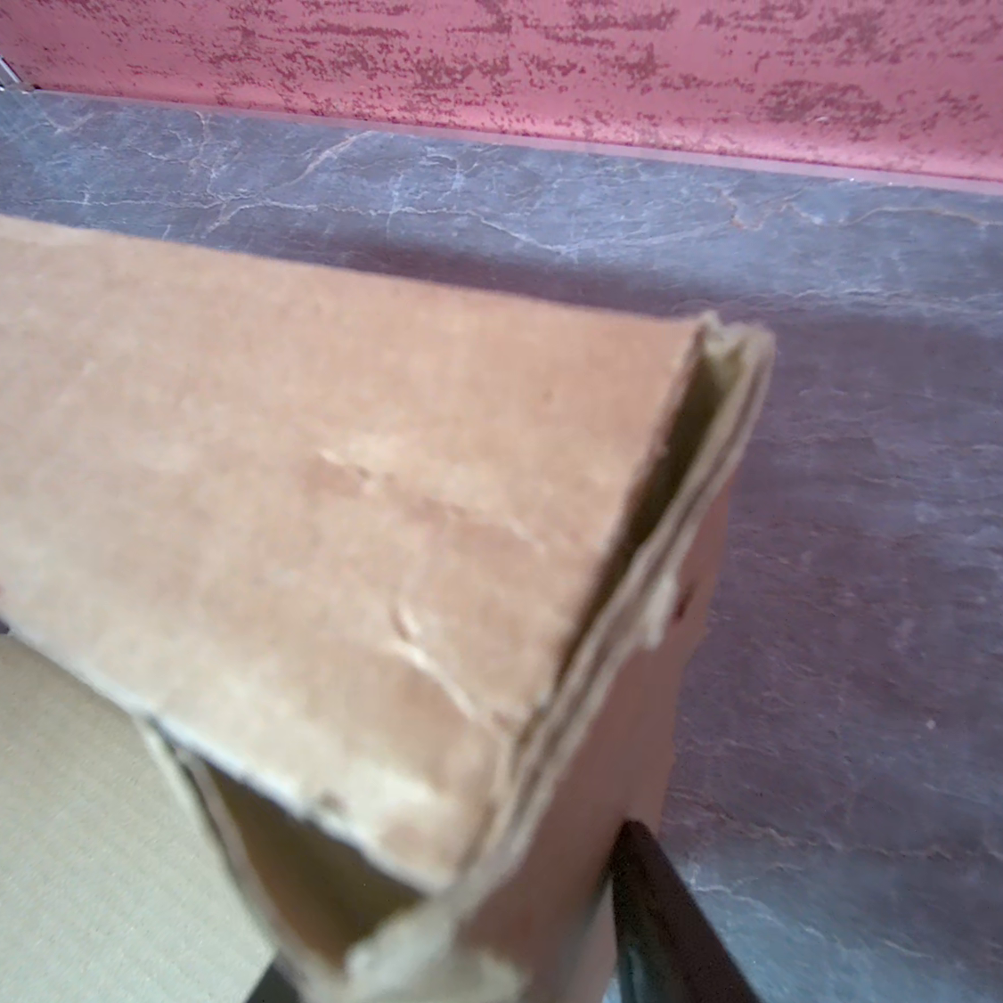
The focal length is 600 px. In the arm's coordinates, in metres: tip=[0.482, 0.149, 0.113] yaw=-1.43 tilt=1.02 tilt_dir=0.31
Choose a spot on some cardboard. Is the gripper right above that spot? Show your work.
Cardboard: pixel (330, 506)
Where the gripper would land: (568, 875)
Error right in the picture ≈ -0.002 m
Error up in the picture ≈ 0.030 m
Picture right, in the arm's axes = (cos(yaw), sin(yaw)) = (cos(-1.43), sin(-1.43)) = (0.140, -0.990)
Picture up, in the arm's axes = (-sin(yaw), cos(yaw)) = (0.990, 0.140)
Move = error right × picture right + error up × picture up = -0.002 × (0.140, -0.990) + 0.030 × (0.990, 0.140) = (0.029, 0.006) m
Target = tip + move = (0.482, 0.149) + (0.029, 0.006) = (0.511, 0.155) m
Length of the move = √(0.029² + 0.006²) = 0.030 m
Lined up (within 0.02 m)? 0.030 ≥ 0.02, so no
